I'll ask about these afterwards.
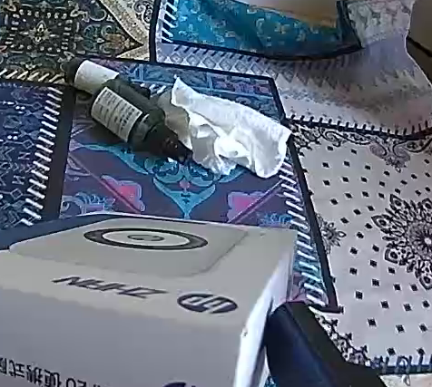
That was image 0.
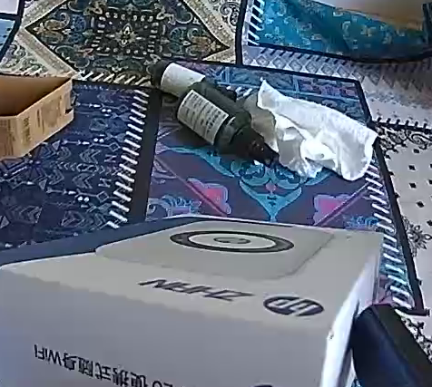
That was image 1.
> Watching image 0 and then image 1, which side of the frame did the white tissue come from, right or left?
Left
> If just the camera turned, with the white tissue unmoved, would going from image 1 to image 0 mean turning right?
Yes
